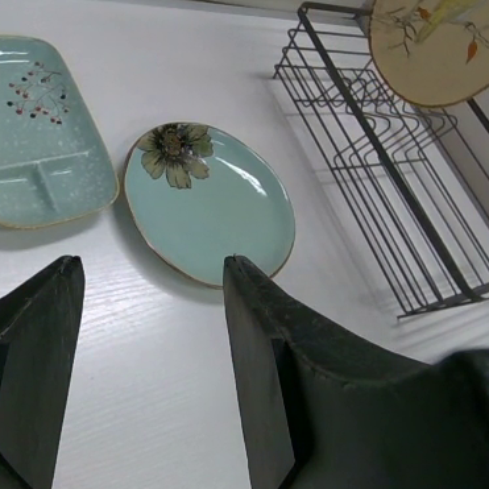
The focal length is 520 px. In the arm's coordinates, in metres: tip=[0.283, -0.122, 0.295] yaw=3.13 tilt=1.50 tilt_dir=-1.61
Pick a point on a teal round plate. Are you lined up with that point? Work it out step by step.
Teal round plate: pixel (207, 201)
Where the gripper would land, going straight down: (5, 439)
Error right in the image ≈ 0.162 m
Error up in the image ≈ 0.245 m
Image right, in the arm's axes = (cos(yaw), sin(yaw)) = (cos(3.13), sin(3.13)) = (-1.000, 0.012)
Image up, in the arm's axes = (-sin(yaw), cos(yaw)) = (-0.012, -1.000)
Move = error right × image right + error up × image up = 0.162 × (-1.000, 0.012) + 0.245 × (-0.012, -1.000) = (-0.165, -0.243) m
New position = tip + move = (0.283, -0.122) + (-0.165, -0.243) = (0.118, -0.365) m
Length of the move = √((-0.165)² + (-0.243)²) = 0.294 m
Lined up (within 0.02 m)? 0.294 ≥ 0.02, so no
